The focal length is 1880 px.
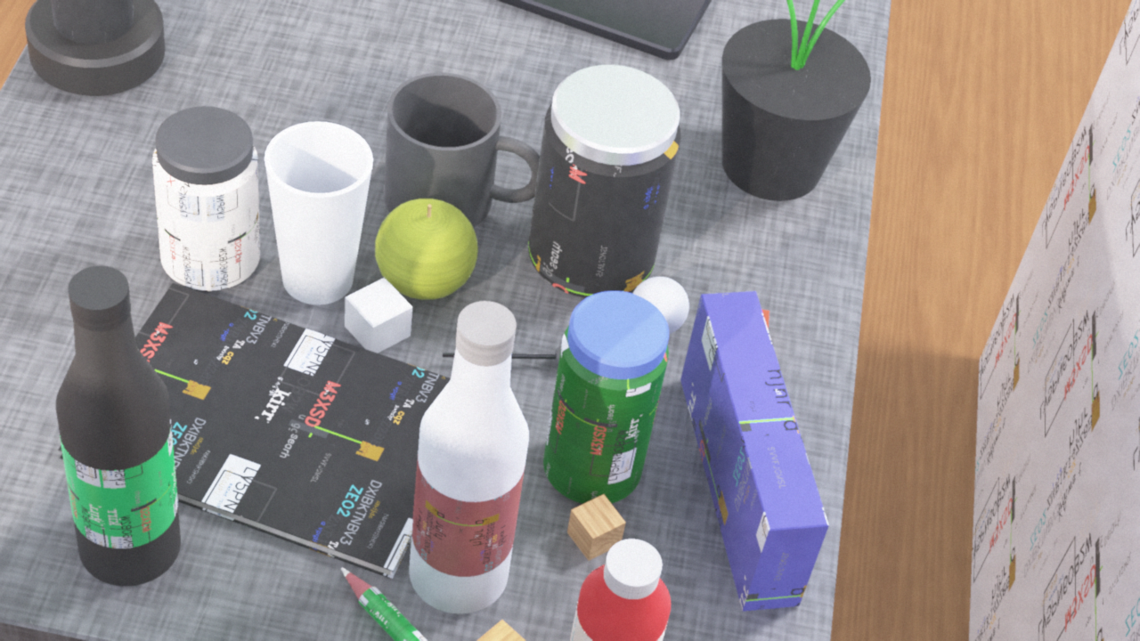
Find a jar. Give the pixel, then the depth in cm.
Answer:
(207, 198), 119.0 cm

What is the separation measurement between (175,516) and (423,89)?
0.37 meters

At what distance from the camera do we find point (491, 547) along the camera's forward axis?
3.524ft

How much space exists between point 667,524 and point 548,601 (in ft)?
0.32

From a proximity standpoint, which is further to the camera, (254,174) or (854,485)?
(854,485)

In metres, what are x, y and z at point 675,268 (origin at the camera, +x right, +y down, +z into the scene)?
(0.074, -0.037, 1.323)

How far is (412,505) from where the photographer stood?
1.16 metres

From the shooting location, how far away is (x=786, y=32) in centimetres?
135.4

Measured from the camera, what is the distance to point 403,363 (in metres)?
1.23

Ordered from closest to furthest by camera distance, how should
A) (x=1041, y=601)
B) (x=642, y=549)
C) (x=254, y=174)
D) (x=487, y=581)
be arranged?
1. (x=642, y=549)
2. (x=487, y=581)
3. (x=254, y=174)
4. (x=1041, y=601)

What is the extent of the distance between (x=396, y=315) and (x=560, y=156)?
149 mm

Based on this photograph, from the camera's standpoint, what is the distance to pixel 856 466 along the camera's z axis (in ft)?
6.88

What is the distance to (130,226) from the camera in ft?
4.24

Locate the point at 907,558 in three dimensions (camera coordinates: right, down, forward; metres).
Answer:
(0.363, 0.256, 2.023)

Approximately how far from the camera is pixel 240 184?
47.15 inches

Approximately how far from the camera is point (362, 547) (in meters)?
1.13

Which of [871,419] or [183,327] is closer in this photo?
[183,327]

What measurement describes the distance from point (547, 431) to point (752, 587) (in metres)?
0.18
